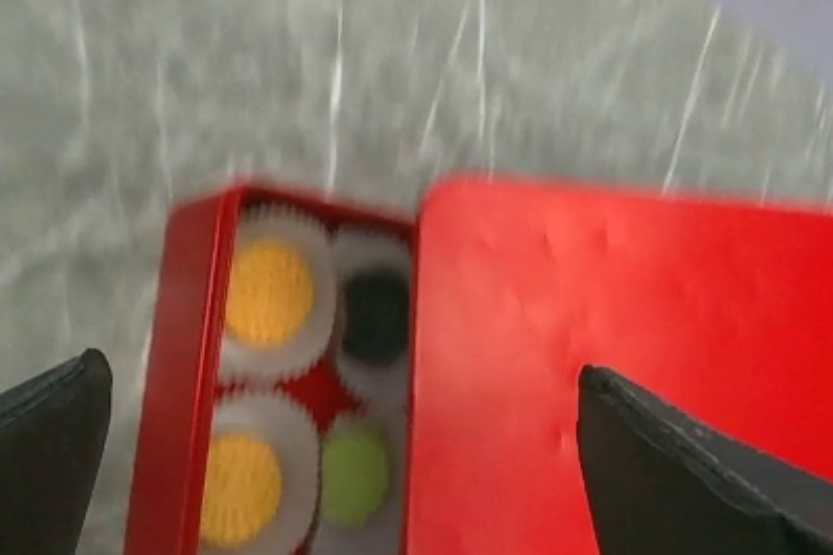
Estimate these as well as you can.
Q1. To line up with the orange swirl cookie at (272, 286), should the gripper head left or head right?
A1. Left.

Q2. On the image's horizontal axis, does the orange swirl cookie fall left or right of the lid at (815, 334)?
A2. Left.

